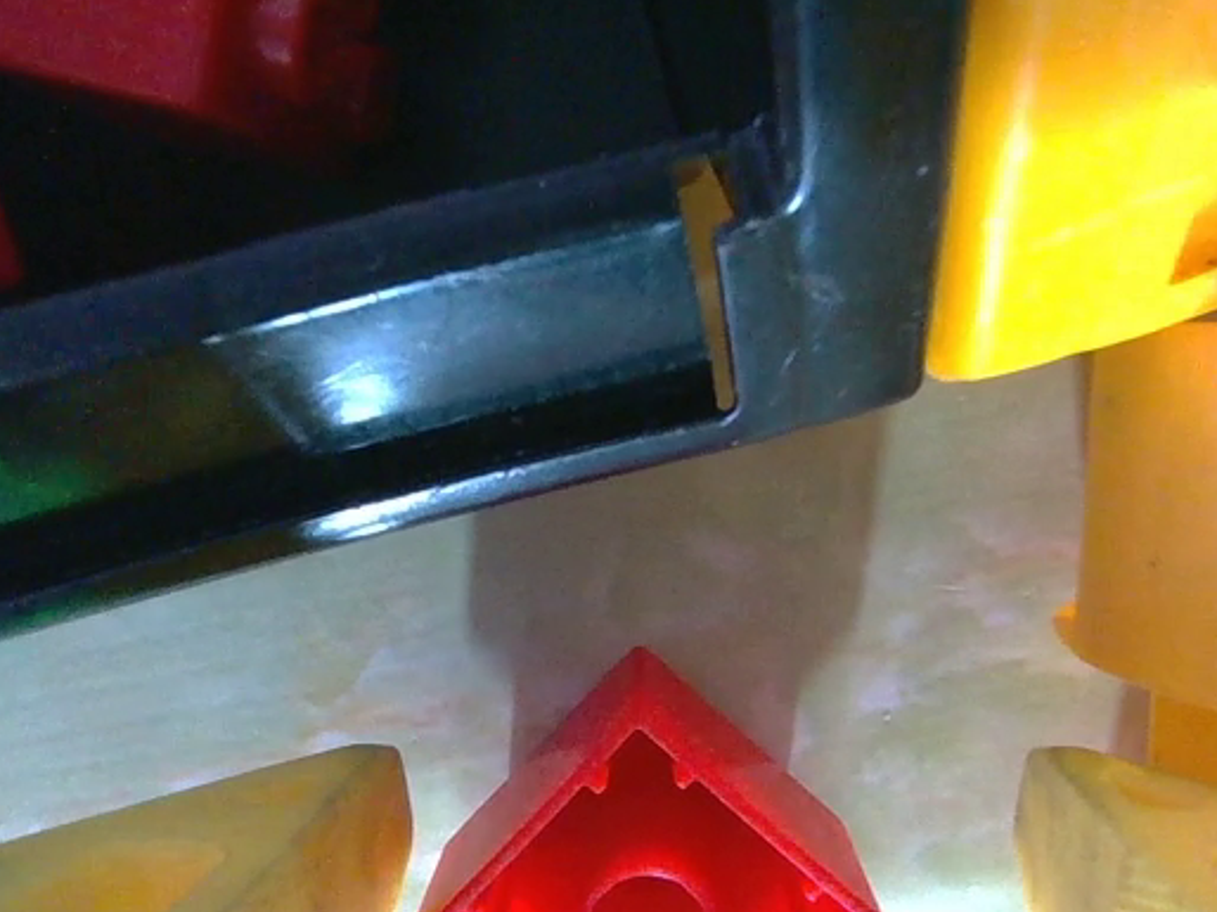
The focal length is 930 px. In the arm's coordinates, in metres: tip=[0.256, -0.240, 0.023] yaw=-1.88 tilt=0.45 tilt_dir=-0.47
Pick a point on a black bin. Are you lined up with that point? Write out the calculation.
Black bin: pixel (536, 363)
Going straight down, the gripper lands at: (711, 735)
Offset right in the picture ≈ -0.015 m
Offset up in the picture ≈ 0.037 m
Picture right, in the arm's axes = (cos(yaw), sin(yaw)) = (cos(-1.88), sin(-1.88)) = (-0.304, -0.953)
Picture up, in the arm's axes = (-sin(yaw), cos(yaw)) = (0.953, -0.304)
Move = offset right × picture right + offset up × picture up = -0.015 × (-0.304, -0.953) + 0.037 × (0.953, -0.304) = (0.040, 0.003) m
Target = tip + move = (0.256, -0.240) + (0.040, 0.003) = (0.296, -0.237) m
Distance to move = √(0.040² + 0.003²) = 0.040 m
Lined up (within 0.02 m)? 0.040 ≥ 0.02, so no
